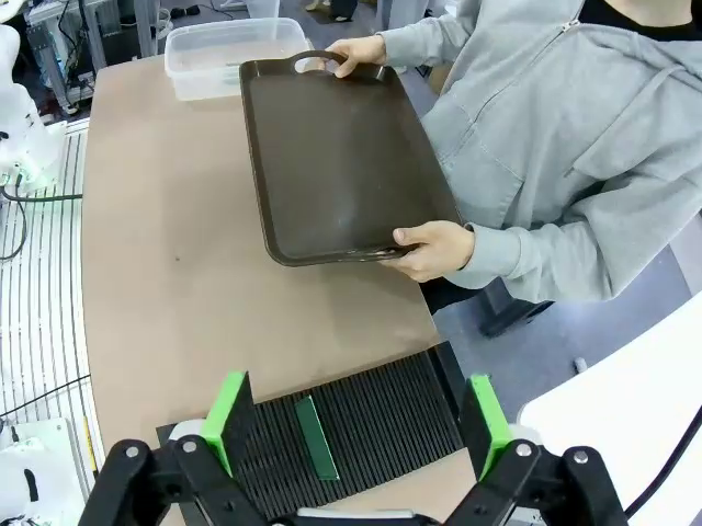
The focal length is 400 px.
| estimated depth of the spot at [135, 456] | 8 cm |
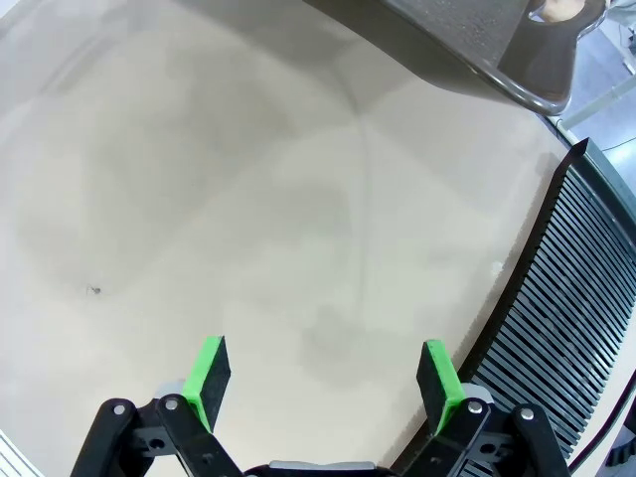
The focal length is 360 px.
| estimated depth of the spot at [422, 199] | 29 cm |
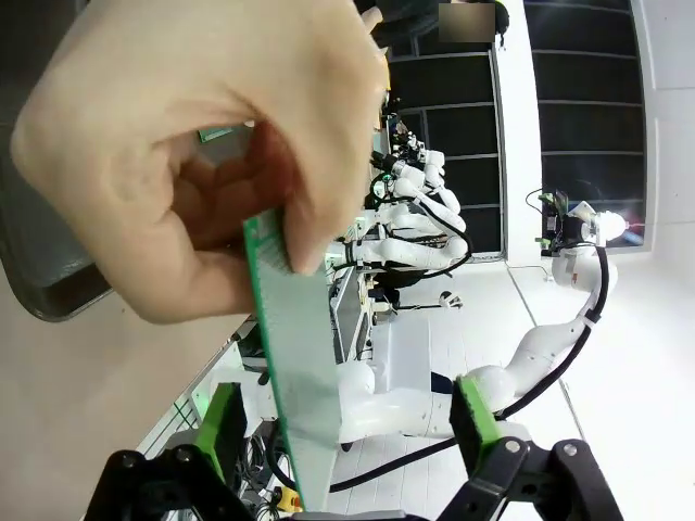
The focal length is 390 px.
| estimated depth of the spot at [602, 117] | 501 cm |
